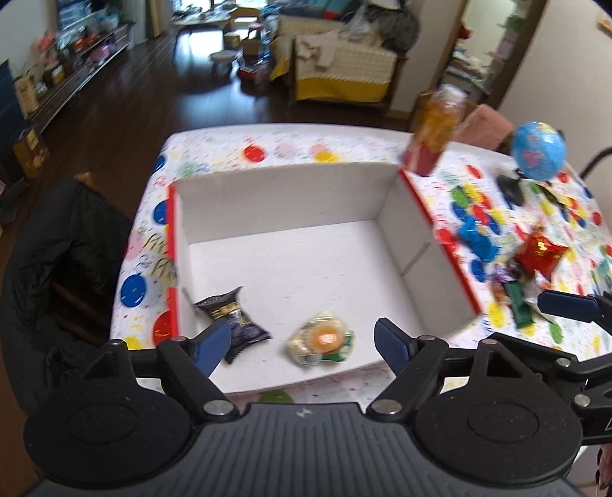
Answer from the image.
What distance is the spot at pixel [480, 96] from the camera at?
220 centimetres
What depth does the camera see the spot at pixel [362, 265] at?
37 centimetres
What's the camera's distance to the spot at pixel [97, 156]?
142 centimetres
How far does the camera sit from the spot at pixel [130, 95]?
188 centimetres
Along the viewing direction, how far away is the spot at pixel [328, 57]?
150 centimetres
